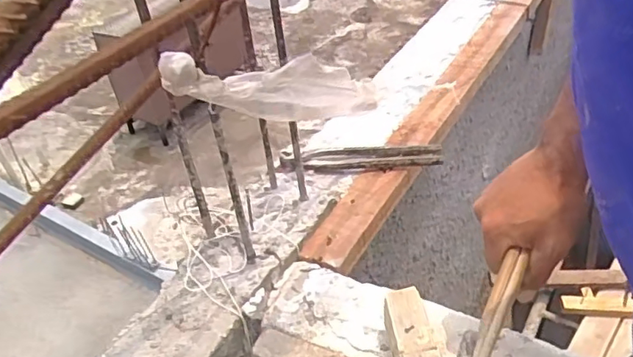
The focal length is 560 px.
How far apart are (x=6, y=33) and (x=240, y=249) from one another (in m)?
0.435

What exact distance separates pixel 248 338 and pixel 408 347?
0.652 feet

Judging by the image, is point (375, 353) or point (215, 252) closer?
point (375, 353)

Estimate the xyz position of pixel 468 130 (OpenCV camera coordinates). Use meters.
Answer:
(0.327, -0.101, 1.187)

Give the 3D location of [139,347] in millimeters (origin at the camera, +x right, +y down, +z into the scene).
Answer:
(-177, 169, 566)

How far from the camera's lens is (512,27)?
1.035 metres

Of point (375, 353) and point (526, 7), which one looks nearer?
point (375, 353)

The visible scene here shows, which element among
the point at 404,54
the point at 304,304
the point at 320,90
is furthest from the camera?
the point at 404,54

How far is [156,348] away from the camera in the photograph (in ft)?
1.846

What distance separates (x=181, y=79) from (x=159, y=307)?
33.2 cm

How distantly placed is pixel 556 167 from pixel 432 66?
1.758 ft

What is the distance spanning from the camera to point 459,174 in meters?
1.228

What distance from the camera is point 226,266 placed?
0.634 meters

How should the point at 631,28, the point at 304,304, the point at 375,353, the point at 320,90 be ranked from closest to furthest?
the point at 631,28
the point at 320,90
the point at 375,353
the point at 304,304

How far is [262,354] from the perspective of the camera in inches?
22.24

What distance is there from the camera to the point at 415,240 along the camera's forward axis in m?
1.064

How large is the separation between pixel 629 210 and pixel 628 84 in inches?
3.80

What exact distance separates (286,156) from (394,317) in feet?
1.062

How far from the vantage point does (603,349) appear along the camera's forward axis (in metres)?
1.799

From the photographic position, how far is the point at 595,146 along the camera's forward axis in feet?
0.961

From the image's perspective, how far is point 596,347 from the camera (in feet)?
5.960

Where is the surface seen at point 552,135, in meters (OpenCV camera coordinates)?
(0.197, -0.035, 0.458)

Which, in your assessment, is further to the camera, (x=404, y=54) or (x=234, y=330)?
(x=404, y=54)
